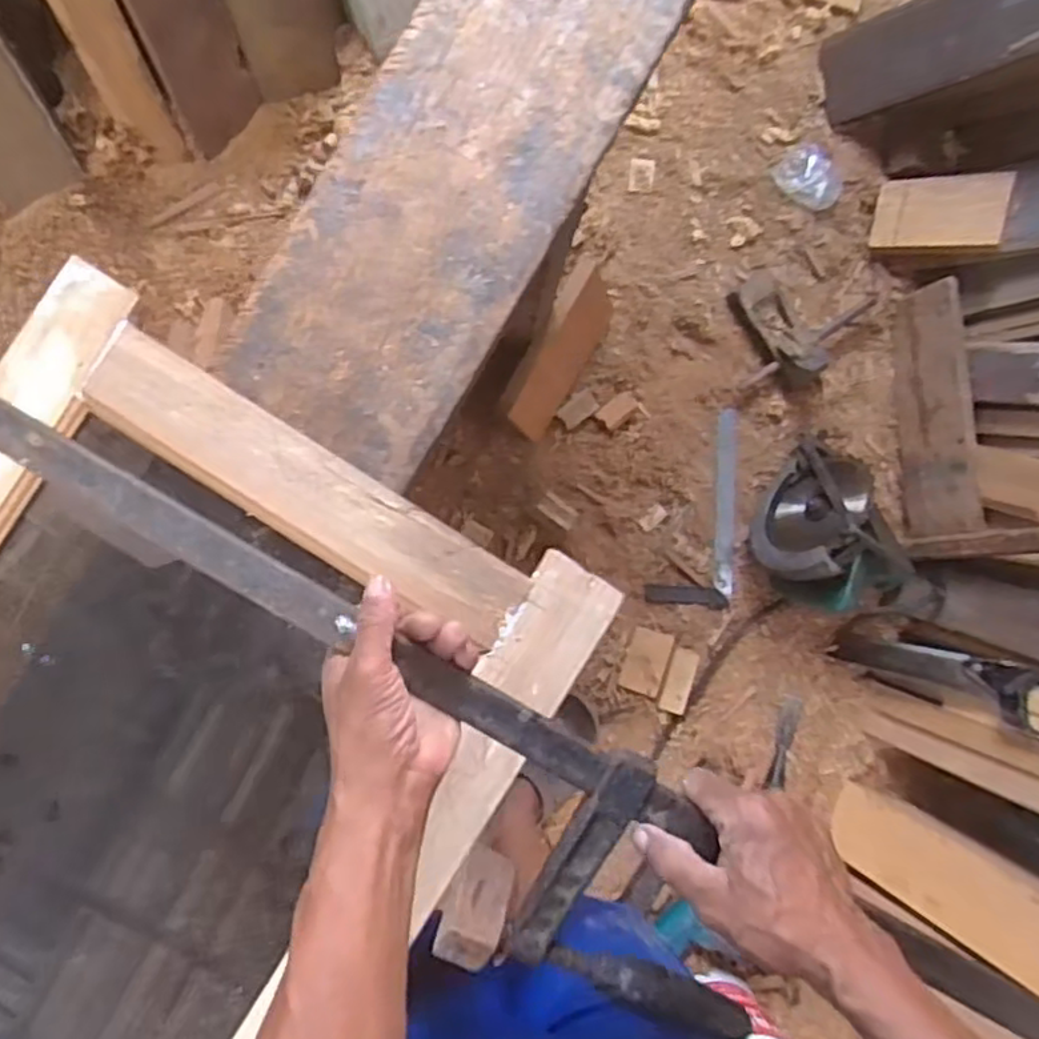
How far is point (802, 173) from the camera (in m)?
1.22
